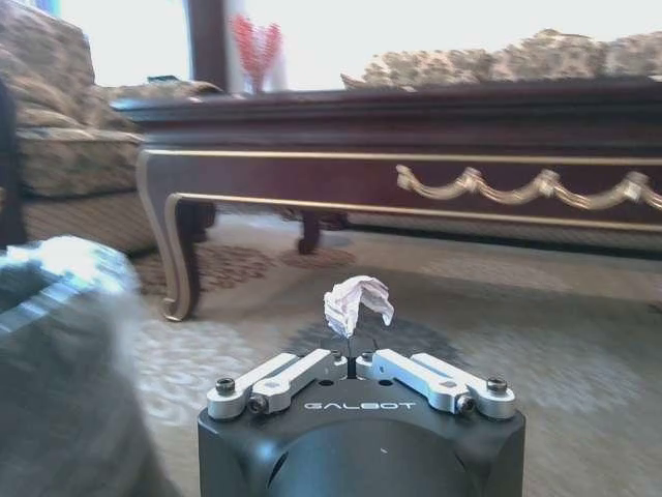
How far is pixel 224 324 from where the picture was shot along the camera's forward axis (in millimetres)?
976

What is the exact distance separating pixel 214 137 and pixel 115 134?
2.099 ft

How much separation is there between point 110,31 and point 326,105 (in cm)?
311.7

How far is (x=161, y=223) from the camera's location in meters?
0.929

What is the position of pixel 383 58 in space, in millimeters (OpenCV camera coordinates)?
(333, -1141, 2393)

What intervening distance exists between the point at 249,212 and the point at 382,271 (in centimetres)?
132.0

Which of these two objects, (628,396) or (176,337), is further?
(176,337)

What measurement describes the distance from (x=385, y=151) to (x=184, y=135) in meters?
0.428

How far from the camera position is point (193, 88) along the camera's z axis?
1.593 m

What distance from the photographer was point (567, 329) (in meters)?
0.961

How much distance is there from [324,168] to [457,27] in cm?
226.3

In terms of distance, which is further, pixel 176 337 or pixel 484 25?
pixel 484 25

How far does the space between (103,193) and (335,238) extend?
3.196 feet

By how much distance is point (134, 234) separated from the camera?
1.422 meters

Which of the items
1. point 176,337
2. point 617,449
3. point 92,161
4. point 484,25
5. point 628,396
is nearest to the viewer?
point 617,449

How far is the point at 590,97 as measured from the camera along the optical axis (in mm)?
559

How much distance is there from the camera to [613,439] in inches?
23.63

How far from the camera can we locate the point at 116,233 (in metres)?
1.347

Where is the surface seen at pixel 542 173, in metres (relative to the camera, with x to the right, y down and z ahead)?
(0.329, -0.119, 0.616)

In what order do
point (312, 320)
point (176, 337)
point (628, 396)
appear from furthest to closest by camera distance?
point (312, 320) → point (176, 337) → point (628, 396)

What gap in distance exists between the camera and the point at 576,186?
60.4 cm

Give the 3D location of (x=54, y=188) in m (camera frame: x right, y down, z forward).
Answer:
(-0.750, -0.171, 1.105)

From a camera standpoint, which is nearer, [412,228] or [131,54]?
[412,228]
